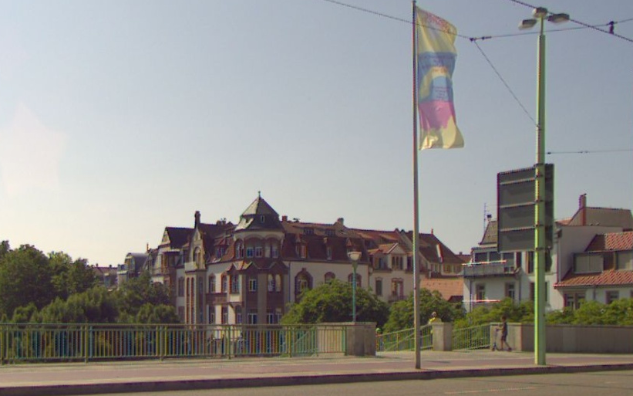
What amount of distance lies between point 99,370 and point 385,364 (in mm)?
7854

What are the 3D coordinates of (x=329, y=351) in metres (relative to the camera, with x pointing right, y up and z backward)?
(0.41, -4.76, -24.82)

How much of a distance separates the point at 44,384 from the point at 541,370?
14.3m

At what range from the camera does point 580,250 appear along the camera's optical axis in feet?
223

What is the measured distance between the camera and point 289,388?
15005 mm

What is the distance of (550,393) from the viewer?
50.0 feet

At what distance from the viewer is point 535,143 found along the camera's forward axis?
86.6ft

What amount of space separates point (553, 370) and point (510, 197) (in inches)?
267

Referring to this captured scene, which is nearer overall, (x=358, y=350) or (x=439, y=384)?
(x=439, y=384)

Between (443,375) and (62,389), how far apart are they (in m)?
9.89

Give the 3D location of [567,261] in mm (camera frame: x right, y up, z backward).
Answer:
(20364, -5334, -68794)

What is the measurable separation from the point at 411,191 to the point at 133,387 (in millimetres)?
10550

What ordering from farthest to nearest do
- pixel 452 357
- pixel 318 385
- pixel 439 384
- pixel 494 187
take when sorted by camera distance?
pixel 494 187, pixel 452 357, pixel 439 384, pixel 318 385

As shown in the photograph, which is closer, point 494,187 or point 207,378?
point 207,378

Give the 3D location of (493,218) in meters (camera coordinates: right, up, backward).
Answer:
(5.78, -0.77, -27.59)

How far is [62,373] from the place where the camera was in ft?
49.1

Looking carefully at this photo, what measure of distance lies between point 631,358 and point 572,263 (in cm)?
4164

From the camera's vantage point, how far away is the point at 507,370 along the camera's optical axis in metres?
22.0

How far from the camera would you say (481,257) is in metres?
73.3

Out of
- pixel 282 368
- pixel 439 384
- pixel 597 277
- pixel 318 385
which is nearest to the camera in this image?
pixel 318 385

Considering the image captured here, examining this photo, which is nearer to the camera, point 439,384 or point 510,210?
point 439,384

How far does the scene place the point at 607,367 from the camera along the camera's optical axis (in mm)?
24190

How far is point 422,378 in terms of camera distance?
60.3 ft
